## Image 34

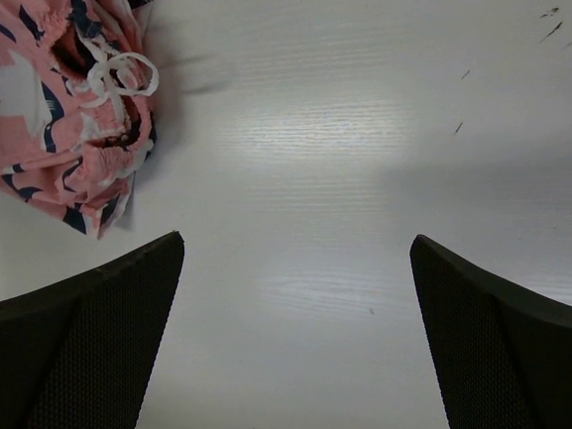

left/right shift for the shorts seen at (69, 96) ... left 21.4 cm
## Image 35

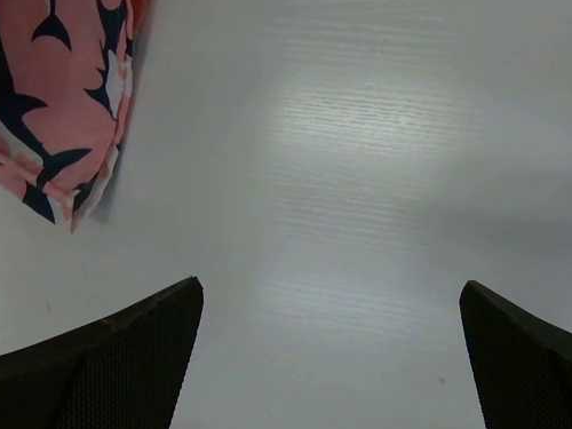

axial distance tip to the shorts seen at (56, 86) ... 23.9 cm
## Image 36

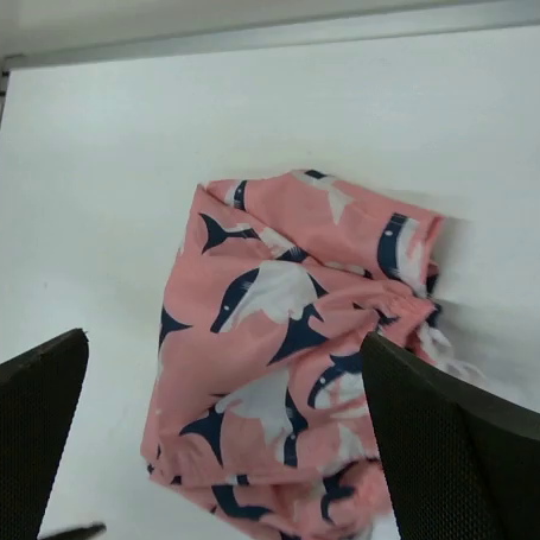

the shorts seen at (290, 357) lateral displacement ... right 4.5 cm
